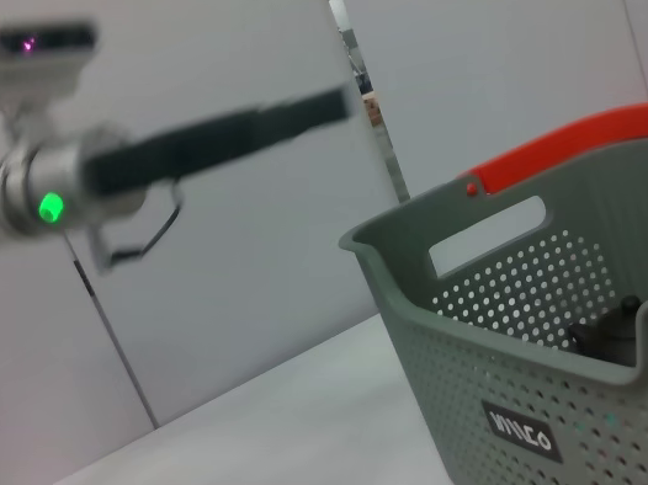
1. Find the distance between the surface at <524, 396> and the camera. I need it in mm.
351 mm
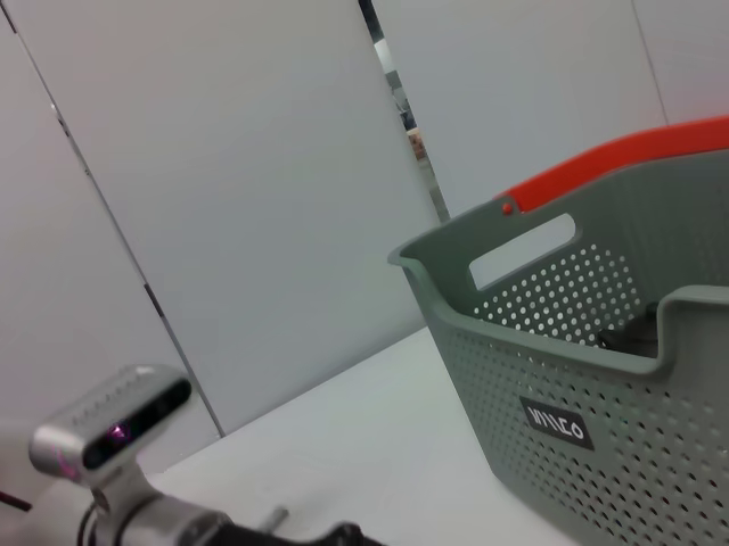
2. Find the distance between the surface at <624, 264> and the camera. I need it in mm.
603 mm
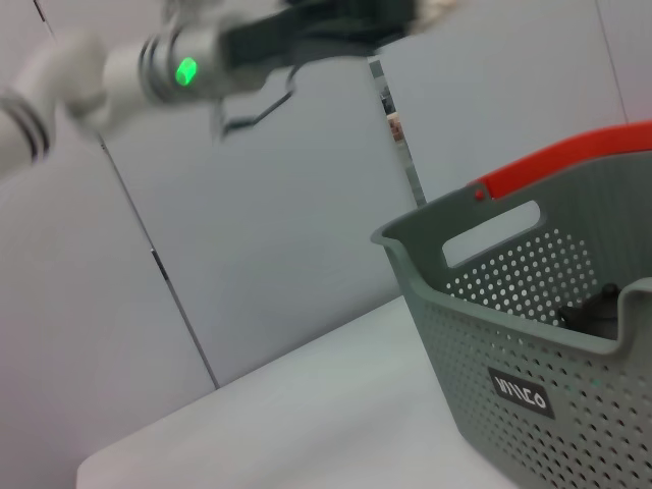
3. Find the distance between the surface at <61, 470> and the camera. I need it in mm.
816 mm
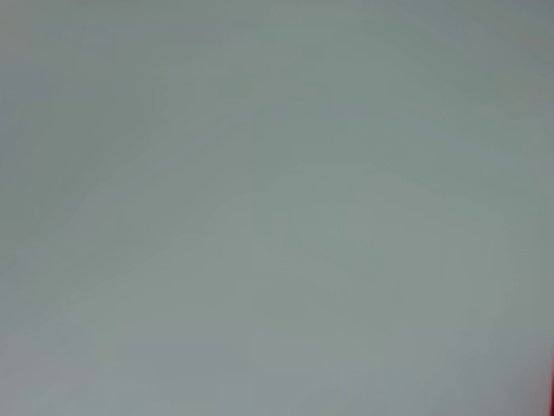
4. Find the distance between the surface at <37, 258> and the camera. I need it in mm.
235 mm
